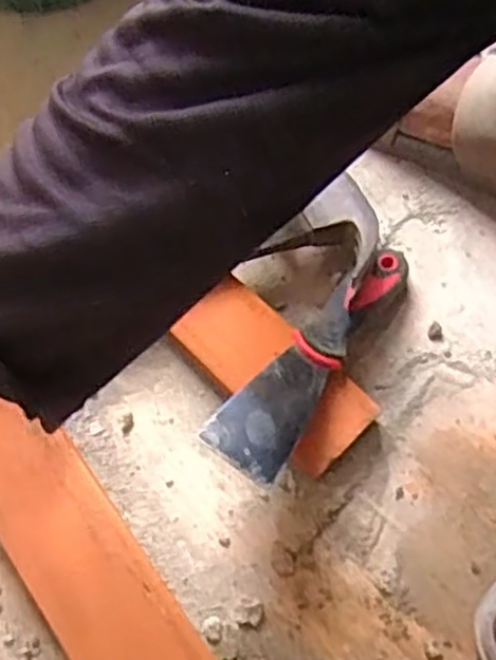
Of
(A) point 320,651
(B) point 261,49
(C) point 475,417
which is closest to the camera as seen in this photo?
(B) point 261,49

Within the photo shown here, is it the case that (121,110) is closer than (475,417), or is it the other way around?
(121,110)

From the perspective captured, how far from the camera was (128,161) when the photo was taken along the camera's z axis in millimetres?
261

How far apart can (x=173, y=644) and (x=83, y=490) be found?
9.0 centimetres

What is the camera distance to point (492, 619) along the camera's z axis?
1.459 ft

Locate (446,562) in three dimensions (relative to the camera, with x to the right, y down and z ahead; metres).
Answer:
(0.113, 0.132, 0.471)

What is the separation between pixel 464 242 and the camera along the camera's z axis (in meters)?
0.554

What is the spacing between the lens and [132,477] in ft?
1.545

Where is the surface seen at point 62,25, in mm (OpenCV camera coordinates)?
(-153, -253, 597)

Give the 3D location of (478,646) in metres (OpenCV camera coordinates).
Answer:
(0.122, 0.167, 0.444)

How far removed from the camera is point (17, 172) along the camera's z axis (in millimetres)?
273

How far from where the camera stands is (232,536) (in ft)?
1.519

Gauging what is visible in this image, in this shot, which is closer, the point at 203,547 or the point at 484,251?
the point at 203,547

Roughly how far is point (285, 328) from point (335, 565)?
0.144 metres

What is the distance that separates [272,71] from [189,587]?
0.306m

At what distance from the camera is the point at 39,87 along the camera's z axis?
0.573 meters

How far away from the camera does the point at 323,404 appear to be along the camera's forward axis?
46.9 cm

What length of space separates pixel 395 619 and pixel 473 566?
56 millimetres

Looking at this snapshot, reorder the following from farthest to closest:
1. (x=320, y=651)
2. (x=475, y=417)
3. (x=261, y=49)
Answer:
(x=475, y=417)
(x=320, y=651)
(x=261, y=49)

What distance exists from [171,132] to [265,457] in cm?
22.2

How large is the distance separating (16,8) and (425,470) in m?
0.468

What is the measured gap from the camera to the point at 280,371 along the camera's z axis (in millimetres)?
463

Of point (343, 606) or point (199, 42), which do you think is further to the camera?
point (343, 606)
